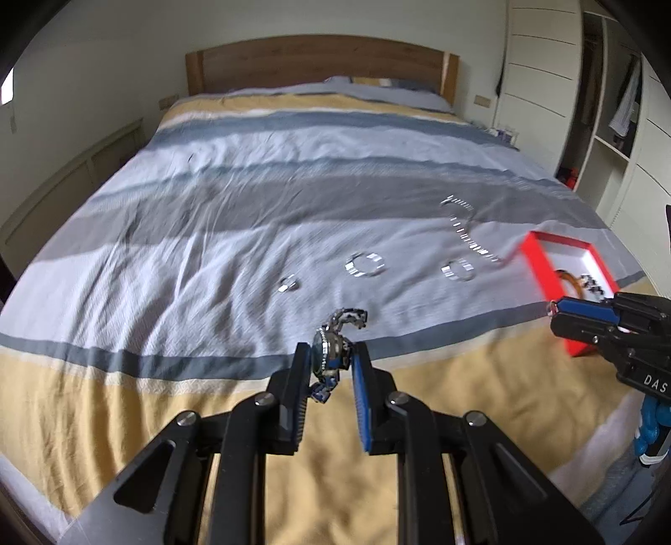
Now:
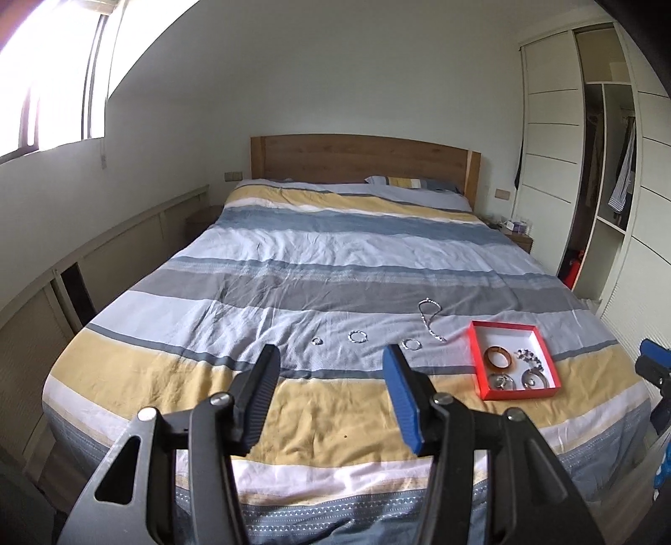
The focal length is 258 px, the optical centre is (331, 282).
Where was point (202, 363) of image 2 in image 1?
[90, 371]
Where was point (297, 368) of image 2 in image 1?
[256, 352]
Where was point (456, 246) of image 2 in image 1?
[454, 142]
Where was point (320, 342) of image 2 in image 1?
[295, 284]
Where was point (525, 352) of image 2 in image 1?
[588, 279]
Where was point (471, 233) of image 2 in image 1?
[462, 132]
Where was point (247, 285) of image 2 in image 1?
[167, 207]
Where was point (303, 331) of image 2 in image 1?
[259, 268]
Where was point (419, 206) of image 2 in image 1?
[393, 104]
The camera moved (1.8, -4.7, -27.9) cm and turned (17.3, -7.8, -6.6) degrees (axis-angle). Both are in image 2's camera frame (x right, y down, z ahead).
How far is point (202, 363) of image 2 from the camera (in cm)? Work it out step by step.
Match in image 1: (90, 371)
Lens distortion: too large to triangulate
Depth by eye ≈ 44.3 cm
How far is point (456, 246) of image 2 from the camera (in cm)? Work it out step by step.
Match in image 1: (454, 142)
Lens distortion: too large to triangulate
Depth by eye ≈ 105.6 cm
